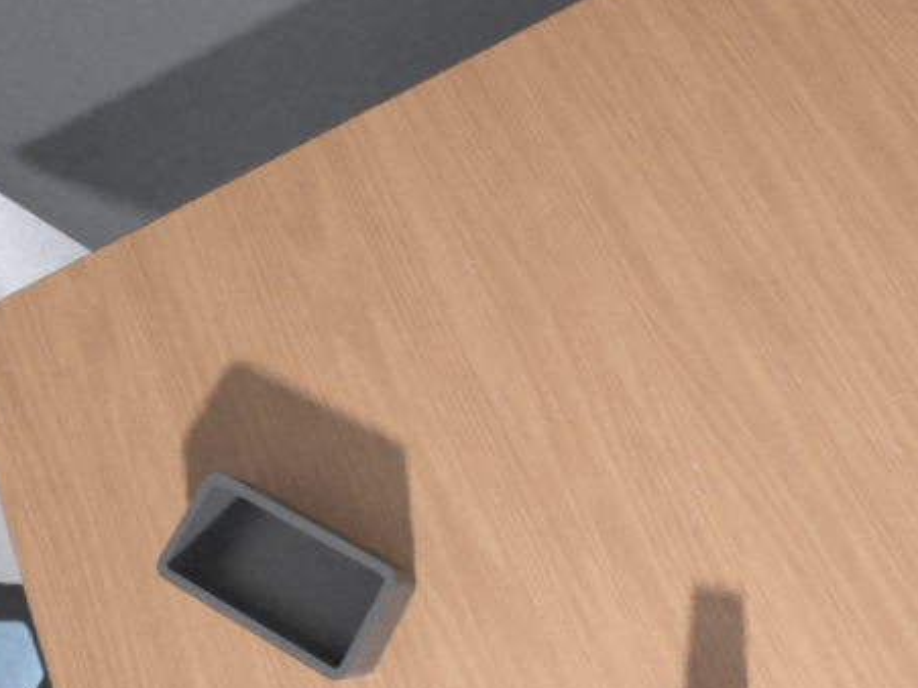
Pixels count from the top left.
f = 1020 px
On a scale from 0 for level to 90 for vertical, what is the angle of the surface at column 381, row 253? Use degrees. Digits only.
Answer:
0
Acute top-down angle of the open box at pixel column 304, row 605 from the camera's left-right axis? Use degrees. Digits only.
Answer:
29
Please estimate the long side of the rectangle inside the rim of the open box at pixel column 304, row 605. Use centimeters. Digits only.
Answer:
8.8
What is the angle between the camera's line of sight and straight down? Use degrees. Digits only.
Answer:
19
